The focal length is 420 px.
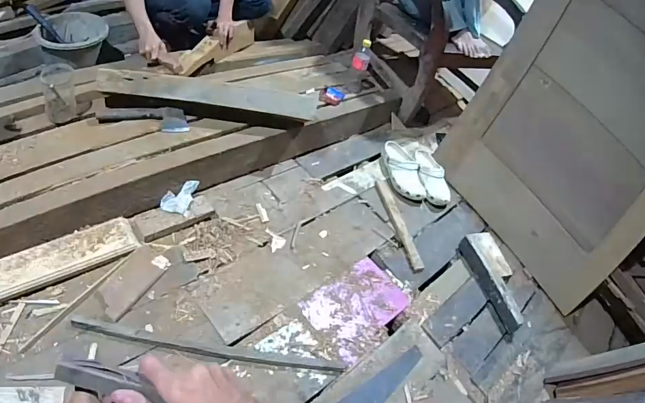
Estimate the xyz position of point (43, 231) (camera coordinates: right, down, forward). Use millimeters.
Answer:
(-644, 74, 818)

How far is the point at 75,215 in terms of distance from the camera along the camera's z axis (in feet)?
2.910

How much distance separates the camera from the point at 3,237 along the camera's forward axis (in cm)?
73.3

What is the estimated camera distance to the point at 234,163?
3.822ft

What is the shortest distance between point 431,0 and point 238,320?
129.2 cm

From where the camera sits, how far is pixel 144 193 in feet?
3.298

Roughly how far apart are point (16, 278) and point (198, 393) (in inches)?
27.54

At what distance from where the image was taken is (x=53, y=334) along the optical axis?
0.726 m

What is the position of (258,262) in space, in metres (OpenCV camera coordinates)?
(-0.159, 0.152, 1.039)

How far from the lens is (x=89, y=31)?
53.19 inches

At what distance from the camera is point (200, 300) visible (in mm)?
914

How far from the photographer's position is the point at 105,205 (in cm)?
94.4

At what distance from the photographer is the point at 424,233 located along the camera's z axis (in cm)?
130.8

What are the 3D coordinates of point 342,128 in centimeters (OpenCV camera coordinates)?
(7.3, -25.8, 147.6)
